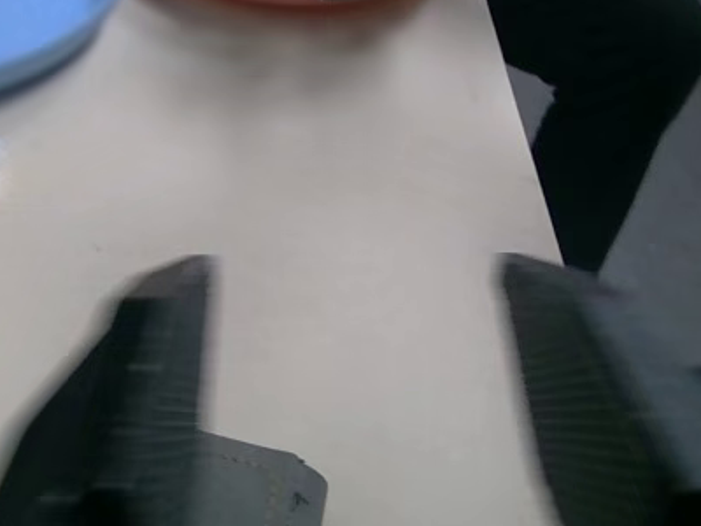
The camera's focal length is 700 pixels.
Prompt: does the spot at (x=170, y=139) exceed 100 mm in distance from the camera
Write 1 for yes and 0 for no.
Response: 1

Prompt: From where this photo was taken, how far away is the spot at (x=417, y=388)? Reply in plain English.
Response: From the viewpoint of this photo, the spot at (x=417, y=388) is 227 mm away.

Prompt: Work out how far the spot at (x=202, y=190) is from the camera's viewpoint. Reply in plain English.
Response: The spot at (x=202, y=190) is at a depth of 273 mm.

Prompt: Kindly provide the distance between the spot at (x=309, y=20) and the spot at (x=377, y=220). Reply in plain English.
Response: The spot at (x=309, y=20) and the spot at (x=377, y=220) sit about 141 mm from each other.

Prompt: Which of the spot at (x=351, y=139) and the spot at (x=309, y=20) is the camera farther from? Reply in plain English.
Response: Of the spot at (x=351, y=139) and the spot at (x=309, y=20), the more distant from the viewpoint is the spot at (x=309, y=20).

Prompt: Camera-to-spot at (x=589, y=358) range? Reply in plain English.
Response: The camera sees the spot at (x=589, y=358) at a depth of 77 mm.

